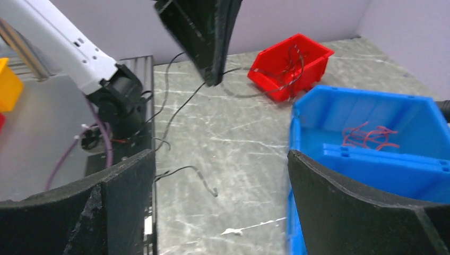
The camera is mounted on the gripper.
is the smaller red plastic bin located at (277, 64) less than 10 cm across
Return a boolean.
false
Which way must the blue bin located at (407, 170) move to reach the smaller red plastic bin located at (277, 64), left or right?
left
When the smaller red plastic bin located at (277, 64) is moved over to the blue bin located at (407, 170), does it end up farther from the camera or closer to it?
closer
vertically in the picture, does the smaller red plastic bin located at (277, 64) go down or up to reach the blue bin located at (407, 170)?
down
